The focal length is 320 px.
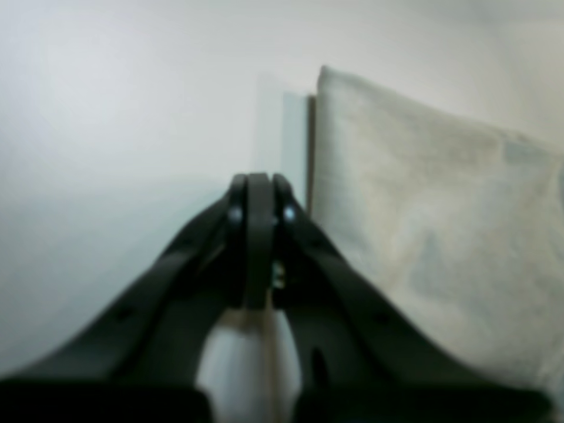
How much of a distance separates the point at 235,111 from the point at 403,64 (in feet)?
0.307

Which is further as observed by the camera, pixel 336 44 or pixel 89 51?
pixel 336 44

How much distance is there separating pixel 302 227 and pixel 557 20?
0.257 meters

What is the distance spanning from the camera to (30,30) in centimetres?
9.5

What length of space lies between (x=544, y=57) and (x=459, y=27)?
80mm

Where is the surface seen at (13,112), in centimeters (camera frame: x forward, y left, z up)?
(9.2, 8.4, 3.1)

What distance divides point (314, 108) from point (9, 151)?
11.4 centimetres

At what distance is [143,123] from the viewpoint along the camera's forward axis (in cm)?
11.0

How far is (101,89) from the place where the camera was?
0.104 metres

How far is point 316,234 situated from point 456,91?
143 mm

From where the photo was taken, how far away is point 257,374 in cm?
12.5

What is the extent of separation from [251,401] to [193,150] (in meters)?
0.100

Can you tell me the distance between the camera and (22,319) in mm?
91

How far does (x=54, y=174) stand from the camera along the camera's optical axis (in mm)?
97

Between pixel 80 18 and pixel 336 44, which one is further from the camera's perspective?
pixel 336 44

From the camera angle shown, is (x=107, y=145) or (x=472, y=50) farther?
(x=472, y=50)

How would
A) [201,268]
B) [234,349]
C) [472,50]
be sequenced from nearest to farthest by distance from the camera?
[201,268] < [234,349] < [472,50]

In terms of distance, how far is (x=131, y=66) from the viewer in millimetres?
109

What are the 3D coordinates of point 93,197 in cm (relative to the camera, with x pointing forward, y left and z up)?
(10.2, 6.3, 0.5)

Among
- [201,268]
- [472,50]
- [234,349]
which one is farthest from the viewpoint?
[472,50]

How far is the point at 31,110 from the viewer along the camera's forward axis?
9.5cm

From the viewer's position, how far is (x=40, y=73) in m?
0.096

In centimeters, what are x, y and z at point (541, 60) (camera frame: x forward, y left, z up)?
(21.8, -16.5, 9.6)
